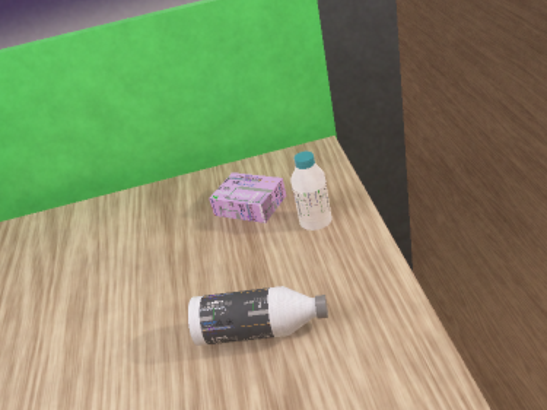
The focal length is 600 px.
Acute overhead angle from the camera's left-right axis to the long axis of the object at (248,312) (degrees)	2
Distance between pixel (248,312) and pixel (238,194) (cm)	30.9
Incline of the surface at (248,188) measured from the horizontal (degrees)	0
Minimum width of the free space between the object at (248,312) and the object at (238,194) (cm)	21.2
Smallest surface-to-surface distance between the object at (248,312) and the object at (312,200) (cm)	18.0
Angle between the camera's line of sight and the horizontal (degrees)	34
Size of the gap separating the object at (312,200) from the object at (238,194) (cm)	5.3
